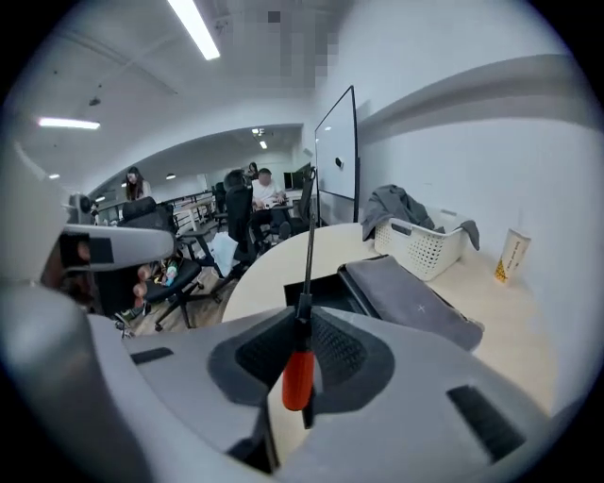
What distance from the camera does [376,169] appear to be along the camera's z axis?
3.619 feet

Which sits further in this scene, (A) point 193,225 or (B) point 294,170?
(B) point 294,170

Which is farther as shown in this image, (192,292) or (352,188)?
(192,292)

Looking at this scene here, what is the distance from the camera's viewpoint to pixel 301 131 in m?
2.491

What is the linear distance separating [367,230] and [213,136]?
340.3cm

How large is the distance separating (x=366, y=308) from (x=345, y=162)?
118.3cm

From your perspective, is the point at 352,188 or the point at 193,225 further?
the point at 193,225

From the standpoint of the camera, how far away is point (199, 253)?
1.012 meters

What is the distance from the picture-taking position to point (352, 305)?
25.8 centimetres

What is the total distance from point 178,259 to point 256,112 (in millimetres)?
2826

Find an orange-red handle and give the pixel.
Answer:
[295, 376]

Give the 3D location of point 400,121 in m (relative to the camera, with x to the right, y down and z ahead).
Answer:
(0.657, -0.796, 0.687)

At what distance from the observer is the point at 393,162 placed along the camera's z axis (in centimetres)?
88.4

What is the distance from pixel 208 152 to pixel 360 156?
14.380 feet

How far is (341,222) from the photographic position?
6.782 ft

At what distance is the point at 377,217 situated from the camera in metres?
0.400

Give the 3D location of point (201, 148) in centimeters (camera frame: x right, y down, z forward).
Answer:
(-305.4, -270.2, 330.5)

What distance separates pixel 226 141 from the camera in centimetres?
340.5
